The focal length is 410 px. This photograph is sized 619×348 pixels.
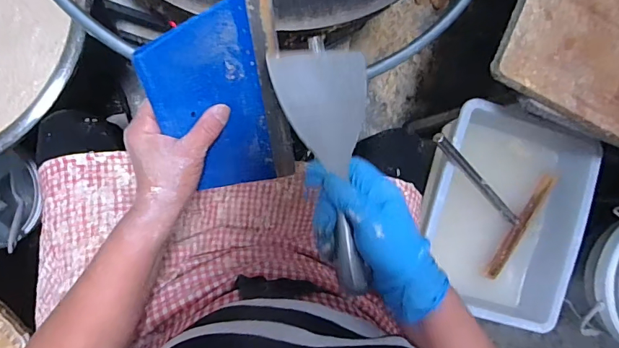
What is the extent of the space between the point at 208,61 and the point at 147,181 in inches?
4.53

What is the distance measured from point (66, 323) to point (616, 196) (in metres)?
1.193

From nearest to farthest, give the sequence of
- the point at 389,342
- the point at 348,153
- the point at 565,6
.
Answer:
the point at 389,342
the point at 348,153
the point at 565,6

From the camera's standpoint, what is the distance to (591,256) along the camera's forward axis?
941 mm

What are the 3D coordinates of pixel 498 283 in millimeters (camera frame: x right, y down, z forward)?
(374, 221, 859)

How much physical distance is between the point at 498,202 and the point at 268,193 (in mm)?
442

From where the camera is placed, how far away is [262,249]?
51.6 cm

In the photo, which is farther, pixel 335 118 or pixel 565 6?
pixel 565 6

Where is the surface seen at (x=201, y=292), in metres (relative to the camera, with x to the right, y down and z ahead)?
(-0.119, 0.130, 0.432)

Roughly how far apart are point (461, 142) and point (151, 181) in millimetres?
568

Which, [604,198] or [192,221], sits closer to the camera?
[192,221]

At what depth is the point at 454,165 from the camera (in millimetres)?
719

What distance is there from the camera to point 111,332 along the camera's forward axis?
325 millimetres

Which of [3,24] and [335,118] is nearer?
[335,118]

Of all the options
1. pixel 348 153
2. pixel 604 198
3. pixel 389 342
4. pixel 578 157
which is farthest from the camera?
pixel 604 198

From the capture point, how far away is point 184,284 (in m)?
0.448

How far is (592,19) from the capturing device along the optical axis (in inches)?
25.28

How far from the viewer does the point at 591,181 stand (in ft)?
2.591

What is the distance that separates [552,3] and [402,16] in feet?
1.958

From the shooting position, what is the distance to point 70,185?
0.501 m

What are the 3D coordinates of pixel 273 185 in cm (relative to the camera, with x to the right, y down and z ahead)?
(-5.9, 1.8, 63.6)

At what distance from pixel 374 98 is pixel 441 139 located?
0.512 metres

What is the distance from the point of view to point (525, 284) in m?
0.832
